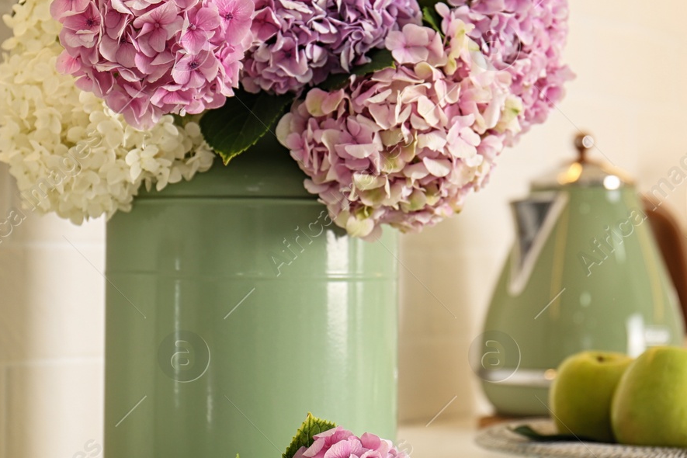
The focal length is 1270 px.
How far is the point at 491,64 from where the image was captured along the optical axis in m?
0.77

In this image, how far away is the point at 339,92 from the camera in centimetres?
72

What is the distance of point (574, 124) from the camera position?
1522 mm

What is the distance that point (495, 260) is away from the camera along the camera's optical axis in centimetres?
145

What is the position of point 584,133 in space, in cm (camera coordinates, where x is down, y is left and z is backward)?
(-10, -25, -133)

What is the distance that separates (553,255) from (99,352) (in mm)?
497

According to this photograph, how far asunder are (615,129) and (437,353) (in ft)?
1.40

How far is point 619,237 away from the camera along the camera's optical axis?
1.29 meters

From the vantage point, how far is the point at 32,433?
3.20 ft

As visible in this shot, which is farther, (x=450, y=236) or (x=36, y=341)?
(x=450, y=236)

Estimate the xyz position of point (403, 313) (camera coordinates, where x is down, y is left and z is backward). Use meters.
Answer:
(0.09, -0.06, -1.31)

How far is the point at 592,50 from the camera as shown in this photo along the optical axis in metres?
1.54

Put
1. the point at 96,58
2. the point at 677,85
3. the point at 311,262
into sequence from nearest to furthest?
the point at 96,58 → the point at 311,262 → the point at 677,85

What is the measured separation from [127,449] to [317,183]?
21cm

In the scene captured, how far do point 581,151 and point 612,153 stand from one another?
0.89ft

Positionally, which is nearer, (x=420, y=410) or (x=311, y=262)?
(x=311, y=262)

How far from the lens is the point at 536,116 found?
829mm

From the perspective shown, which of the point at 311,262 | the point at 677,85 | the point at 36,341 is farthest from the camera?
the point at 677,85

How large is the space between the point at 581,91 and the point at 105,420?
0.88 m

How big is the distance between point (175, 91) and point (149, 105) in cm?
2

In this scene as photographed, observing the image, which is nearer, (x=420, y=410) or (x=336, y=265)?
(x=336, y=265)

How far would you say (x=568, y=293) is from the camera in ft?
4.22

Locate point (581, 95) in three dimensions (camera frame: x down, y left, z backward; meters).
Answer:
(-0.16, -0.29, -1.53)
